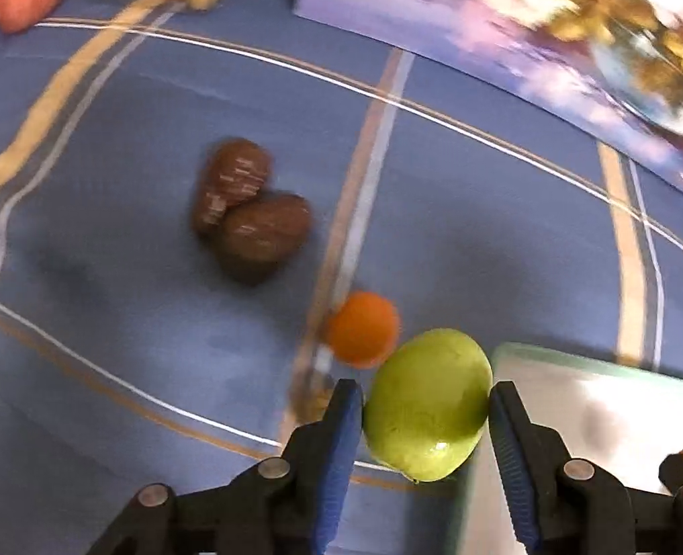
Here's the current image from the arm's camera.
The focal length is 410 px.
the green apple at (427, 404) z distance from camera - 10.4 centimetres
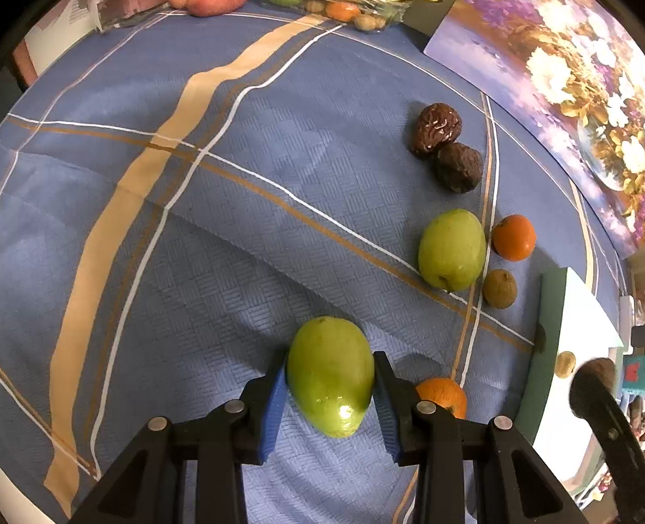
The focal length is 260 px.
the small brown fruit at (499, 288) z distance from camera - 14.1 centimetres
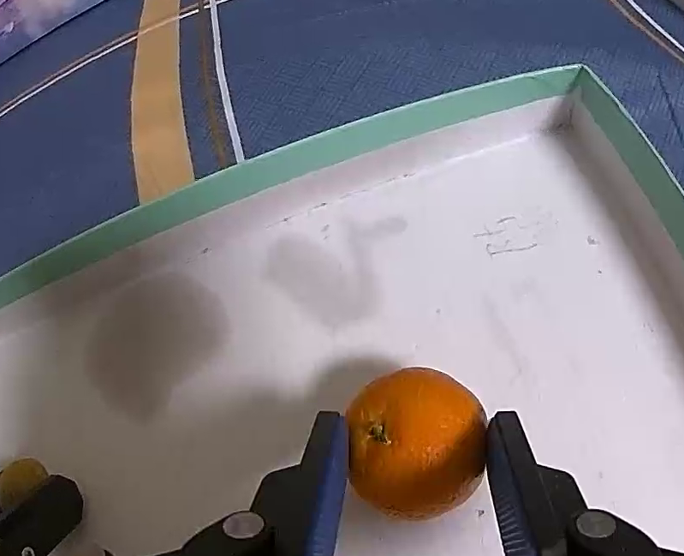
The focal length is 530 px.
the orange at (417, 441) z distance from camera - 11.1 centimetres
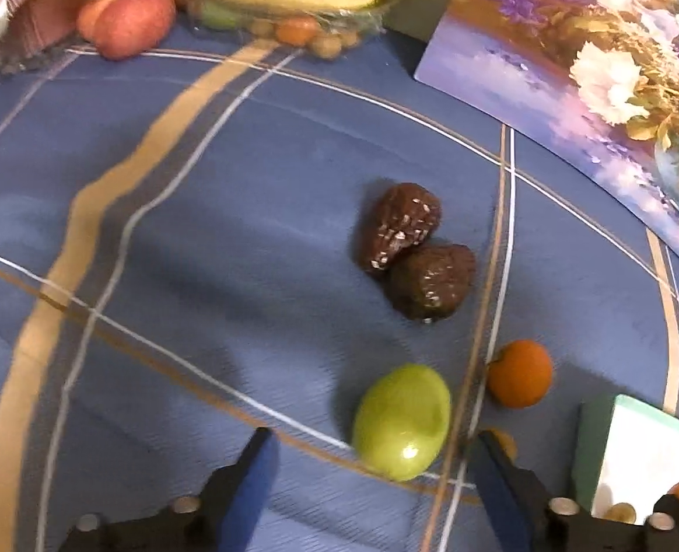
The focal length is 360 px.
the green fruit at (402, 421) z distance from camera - 12.5 centimetres
